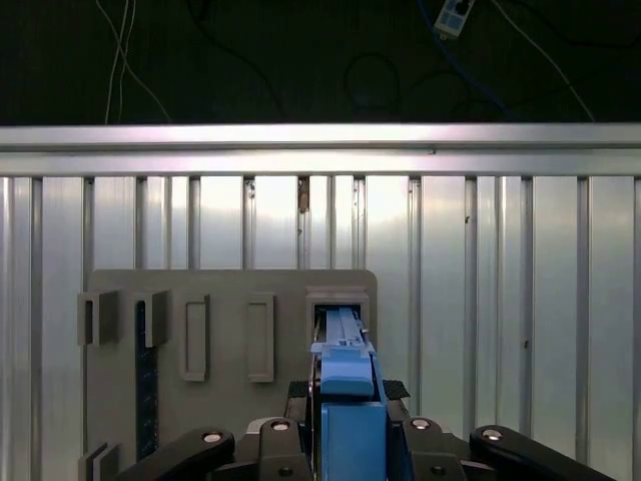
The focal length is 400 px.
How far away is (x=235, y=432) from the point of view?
0.915 ft

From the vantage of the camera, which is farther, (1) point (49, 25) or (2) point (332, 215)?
(1) point (49, 25)

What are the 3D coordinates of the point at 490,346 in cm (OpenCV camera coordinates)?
(12.3, 7.2, 28.3)

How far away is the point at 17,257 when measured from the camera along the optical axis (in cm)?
29.3

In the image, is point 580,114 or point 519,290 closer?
point 519,290

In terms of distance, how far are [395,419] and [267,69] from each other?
3.736 feet

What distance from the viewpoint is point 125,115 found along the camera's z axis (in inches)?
44.42

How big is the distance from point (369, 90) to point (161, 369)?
1.006 metres

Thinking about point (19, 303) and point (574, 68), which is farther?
point (574, 68)

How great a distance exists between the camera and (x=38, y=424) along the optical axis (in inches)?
11.54

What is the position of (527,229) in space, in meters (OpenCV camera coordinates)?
(0.150, -0.011, 0.284)

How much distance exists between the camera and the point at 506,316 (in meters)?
0.282

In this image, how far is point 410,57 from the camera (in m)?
1.100

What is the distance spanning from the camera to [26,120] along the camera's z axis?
113.9cm

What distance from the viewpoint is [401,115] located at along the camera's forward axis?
3.624ft

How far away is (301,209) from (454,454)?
20.7 centimetres

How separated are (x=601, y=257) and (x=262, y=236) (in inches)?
9.53

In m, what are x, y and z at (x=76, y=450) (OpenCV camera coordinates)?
(-0.179, 0.152, 0.291)

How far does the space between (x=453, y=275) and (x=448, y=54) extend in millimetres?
1018

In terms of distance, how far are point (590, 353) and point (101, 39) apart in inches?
53.43

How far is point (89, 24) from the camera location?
3.721ft
